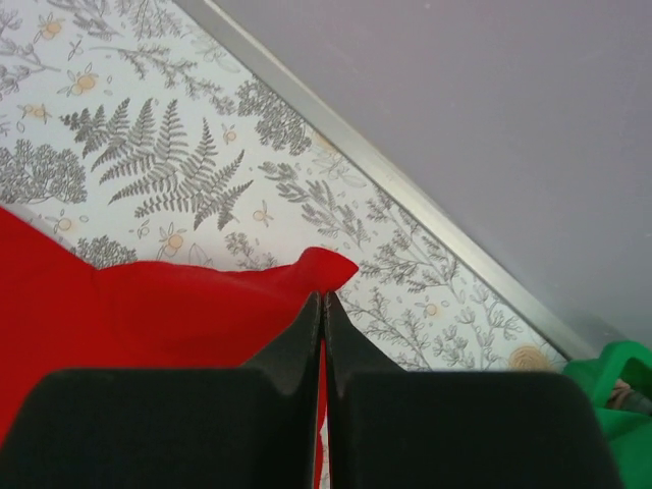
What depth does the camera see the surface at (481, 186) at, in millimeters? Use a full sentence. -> From the lens, the surface at (481, 186) is about 316 mm away.
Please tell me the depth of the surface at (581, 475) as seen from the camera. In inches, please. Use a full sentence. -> The depth of the surface at (581, 475) is 1.1 in.
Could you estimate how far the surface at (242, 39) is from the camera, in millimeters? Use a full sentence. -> From the viewpoint of this photo, the surface at (242, 39) is 363 mm away.
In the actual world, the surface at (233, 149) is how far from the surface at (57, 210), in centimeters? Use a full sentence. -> The surface at (233, 149) and the surface at (57, 210) are 14.1 cm apart.
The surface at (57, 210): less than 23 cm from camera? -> no
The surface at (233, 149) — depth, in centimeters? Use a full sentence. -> Along the camera's viewing axis, the surface at (233, 149) is 33.2 cm out.
